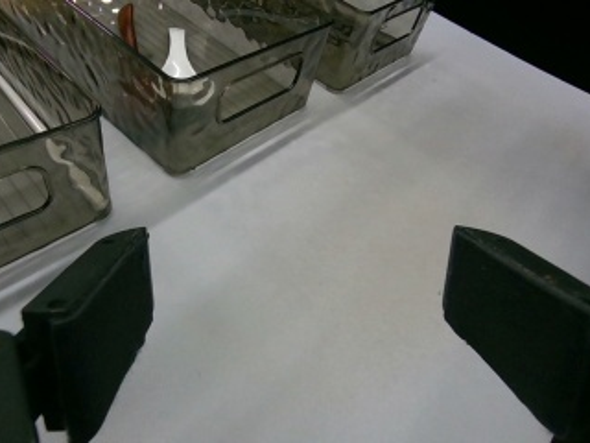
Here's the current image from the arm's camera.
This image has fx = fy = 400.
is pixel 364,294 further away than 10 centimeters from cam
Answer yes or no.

Yes.

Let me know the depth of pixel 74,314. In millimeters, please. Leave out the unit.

62

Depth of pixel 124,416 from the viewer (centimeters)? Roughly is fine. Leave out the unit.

18

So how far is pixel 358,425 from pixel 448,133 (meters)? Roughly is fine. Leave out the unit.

0.28

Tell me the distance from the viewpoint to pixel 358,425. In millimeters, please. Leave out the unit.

202

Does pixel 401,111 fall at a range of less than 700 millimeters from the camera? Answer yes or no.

Yes.

